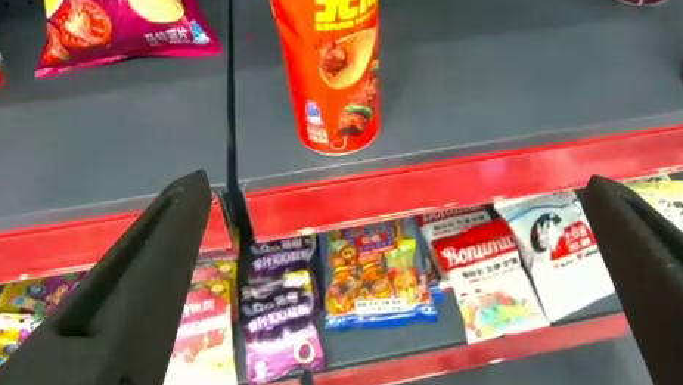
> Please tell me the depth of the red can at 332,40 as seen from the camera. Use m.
0.292
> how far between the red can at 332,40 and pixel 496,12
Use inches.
9.7
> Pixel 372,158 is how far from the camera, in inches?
13.8
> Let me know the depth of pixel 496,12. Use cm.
46.5
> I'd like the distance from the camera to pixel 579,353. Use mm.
1055
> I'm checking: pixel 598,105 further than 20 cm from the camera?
yes
